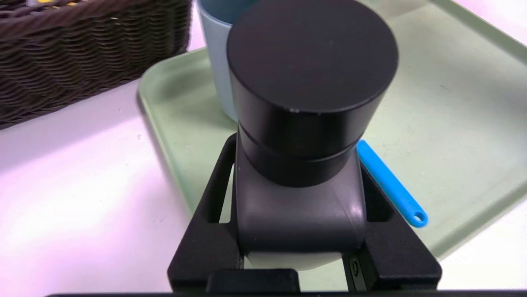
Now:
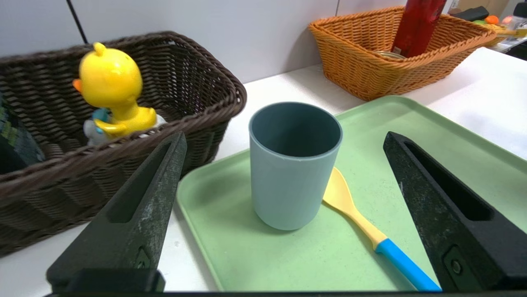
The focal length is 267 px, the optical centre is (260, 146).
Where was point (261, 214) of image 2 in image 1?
[226, 108]
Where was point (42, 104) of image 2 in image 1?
out of view
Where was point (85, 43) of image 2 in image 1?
out of view
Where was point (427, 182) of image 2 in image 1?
on the gripper
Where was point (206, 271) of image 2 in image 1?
[164, 163]
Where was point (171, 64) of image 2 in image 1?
out of view
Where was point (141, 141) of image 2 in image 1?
[66, 10]
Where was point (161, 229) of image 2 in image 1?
on the gripper
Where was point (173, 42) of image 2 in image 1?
out of view
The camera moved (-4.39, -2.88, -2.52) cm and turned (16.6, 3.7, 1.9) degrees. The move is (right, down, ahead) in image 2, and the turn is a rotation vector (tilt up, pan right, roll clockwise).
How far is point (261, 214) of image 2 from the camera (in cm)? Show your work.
Same point in image 1: (226, 108)
Lens distortion: small
With the camera's turn undone = (226, 108) rotated by (-16.6, -3.7, -1.9) degrees = (208, 187)
Disparity in x = 208 - 261 = -53 px
Pixels from centre = 208 - 260 = -52 px
Depth = (focal length × move right - pixels from centre × move ahead) / disparity = (267 × (-4.39) - (-52) × (-2.52)) / (-53) = (-1172.13 - 131.04) / (-53) = -1303.17 / (-53) = 24.6 cm
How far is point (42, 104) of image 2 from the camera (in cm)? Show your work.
Same point in image 1: out of view, so can't triangulate
Depth ≈ 30.2 cm
